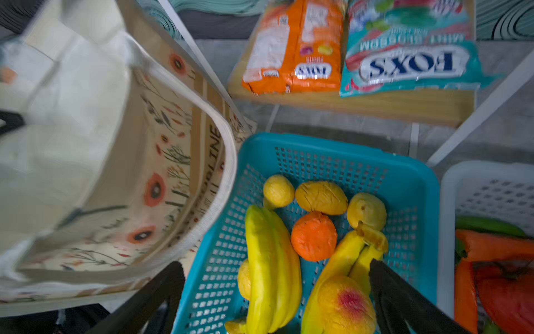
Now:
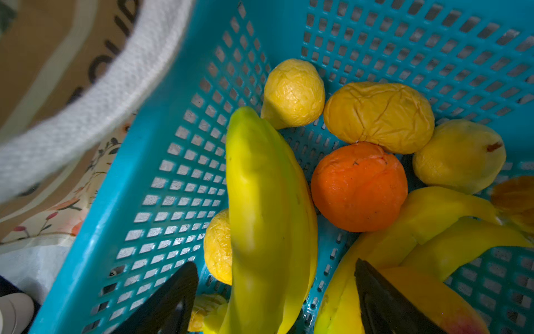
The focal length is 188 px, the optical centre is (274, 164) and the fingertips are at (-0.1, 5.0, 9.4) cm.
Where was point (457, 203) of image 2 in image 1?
[357, 238]
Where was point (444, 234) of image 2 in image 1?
[360, 255]
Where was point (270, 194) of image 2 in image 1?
[264, 243]
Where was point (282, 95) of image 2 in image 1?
[270, 194]
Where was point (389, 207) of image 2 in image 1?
[325, 244]
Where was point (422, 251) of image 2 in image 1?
[355, 266]
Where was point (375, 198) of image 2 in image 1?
[317, 240]
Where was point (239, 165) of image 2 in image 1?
[250, 231]
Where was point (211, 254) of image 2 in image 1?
[241, 281]
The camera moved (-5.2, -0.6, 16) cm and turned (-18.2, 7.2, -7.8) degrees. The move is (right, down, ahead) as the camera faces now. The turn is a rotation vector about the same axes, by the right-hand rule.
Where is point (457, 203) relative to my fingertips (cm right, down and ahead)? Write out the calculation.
In image 1: (357, 238)
Lens distortion: small
Without the rotation = (357, 238) rotated by (18.2, -7.2, 7.8) degrees = (320, 181)
Parallax in x = 320 - 457 = -137 px
Pixels from centre = 320 - 274 = 46 px
Depth = (focal length × move right - pixels from centre × move ahead) / parallax = (188 × (-5.2) - 46 × 16) / (-137) = (-977.6 - 736) / (-137) = -1713.6 / (-137) = 12.5 cm
Right of the camera = (x - centre x) × depth / focal length = (457 - 274) × 12.5 / 188 = 12.2 cm
Down from the camera = (y - centre y) × depth / focal length = (203 - 164) × 12.5 / 188 = 2.6 cm
Offset = (right, down, depth) - fingertips = (12.2, 2.6, 12.5) - (-0.1, 5.0, 9.4) = (12.3, -2.4, 3.1) cm
Would the fingertips close on that exact spot? no
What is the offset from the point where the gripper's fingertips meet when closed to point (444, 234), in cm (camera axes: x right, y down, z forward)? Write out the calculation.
In image 1: (360, 255)
Lens distortion: small
Without the rotation = (360, 255) rotated by (18.2, -7.2, 7.8) degrees = (319, 195)
Parallax in x = 319 - 444 = -125 px
Pixels from centre = 319 - 274 = 45 px
Depth = (focal length × move right - pixels from centre × move ahead) / parallax = (188 × (-5.2) - 45 × 16) / (-125) = (-977.6 - 720) / (-125) = -1697.6 / (-125) = 13.6 cm
Right of the camera ≈ 12.4 cm
Down from the camera ≈ 4.8 cm
Offset = (right, down, depth) - fingertips = (12.4, 4.8, 13.6) - (-0.1, 5.0, 9.4) = (12.5, -0.2, 4.2) cm
Would the fingertips close on that exact spot? no
